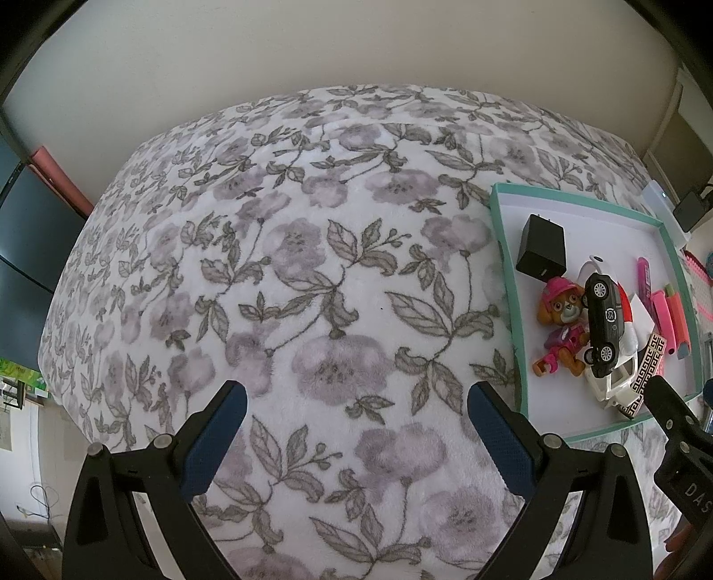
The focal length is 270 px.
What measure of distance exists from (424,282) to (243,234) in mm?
199

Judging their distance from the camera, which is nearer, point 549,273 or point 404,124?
point 549,273

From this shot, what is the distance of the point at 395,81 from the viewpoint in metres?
0.38

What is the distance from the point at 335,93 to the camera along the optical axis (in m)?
0.38

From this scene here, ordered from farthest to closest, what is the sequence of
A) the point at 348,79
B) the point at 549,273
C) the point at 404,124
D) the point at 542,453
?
1. the point at 348,79
2. the point at 404,124
3. the point at 549,273
4. the point at 542,453

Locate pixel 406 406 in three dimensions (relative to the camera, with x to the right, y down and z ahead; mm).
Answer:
(38, 74, 192)

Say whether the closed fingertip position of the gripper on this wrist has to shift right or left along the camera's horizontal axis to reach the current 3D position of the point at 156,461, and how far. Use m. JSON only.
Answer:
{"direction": "left", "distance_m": 0.056}

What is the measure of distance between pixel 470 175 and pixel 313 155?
0.20 meters

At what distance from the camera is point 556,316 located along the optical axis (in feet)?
0.56

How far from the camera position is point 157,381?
229mm

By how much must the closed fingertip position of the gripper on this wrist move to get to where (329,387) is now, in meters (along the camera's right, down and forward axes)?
(-0.020, 0.028, 0.075)

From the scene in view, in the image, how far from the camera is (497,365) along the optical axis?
0.627ft

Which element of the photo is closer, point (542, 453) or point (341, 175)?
point (542, 453)

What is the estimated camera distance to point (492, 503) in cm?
15.0

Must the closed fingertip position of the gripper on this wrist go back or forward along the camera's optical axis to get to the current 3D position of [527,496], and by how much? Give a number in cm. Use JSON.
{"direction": "back", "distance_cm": 7.7}

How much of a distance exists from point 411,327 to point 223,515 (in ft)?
0.78

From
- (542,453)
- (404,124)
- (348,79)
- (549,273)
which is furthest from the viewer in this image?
(348,79)

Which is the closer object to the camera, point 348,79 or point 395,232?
point 395,232

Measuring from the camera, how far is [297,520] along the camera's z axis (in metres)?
0.17

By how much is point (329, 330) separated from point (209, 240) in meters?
0.19

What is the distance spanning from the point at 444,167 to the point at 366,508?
0.34 meters

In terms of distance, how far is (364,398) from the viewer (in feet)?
0.65

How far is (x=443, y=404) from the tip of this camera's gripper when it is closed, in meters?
0.10

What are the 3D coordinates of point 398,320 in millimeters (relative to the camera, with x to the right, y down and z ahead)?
(35, 11, 218)

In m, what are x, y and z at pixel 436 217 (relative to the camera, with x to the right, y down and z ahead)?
(0.079, -0.087, 0.249)

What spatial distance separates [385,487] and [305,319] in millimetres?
151

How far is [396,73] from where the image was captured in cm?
36.6
